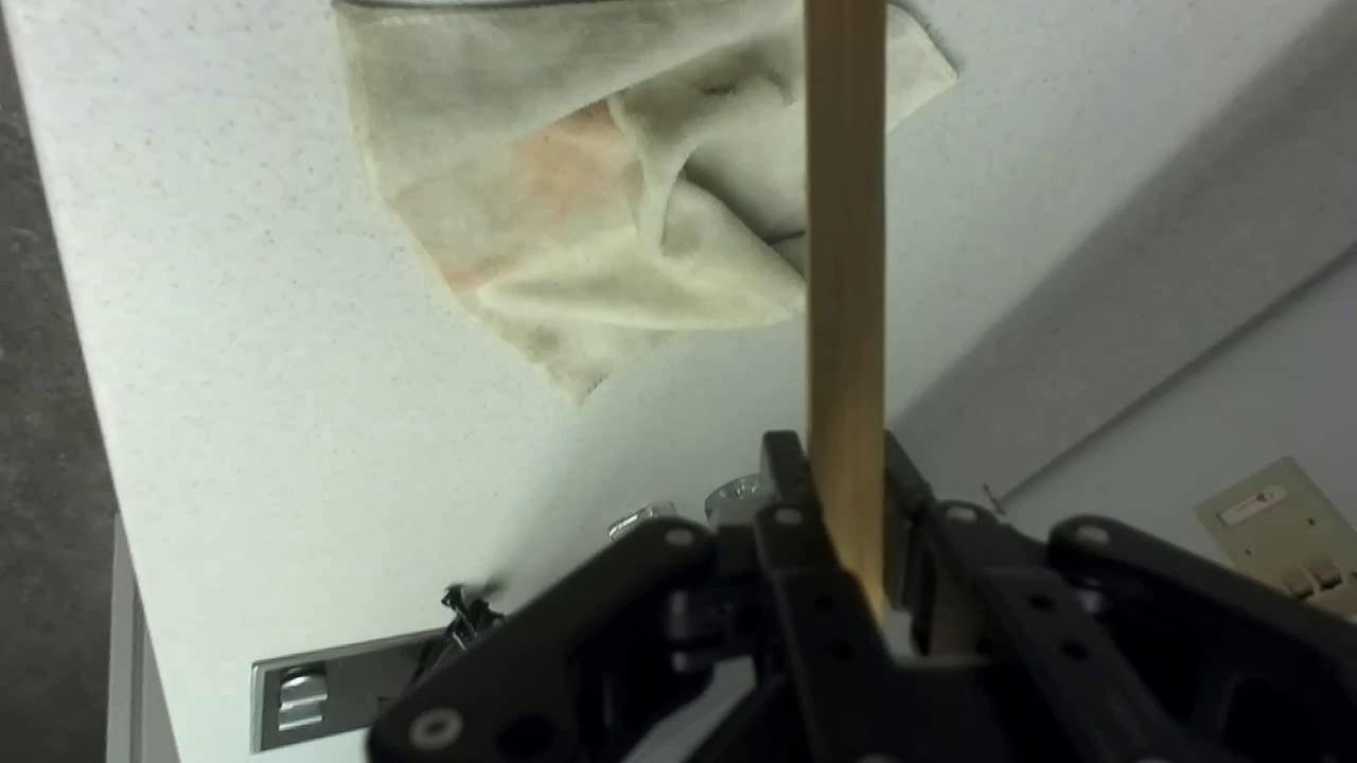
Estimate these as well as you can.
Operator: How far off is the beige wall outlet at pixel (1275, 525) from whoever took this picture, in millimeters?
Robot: 501 millimeters
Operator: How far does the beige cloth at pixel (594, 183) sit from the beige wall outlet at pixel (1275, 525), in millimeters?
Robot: 482 millimeters
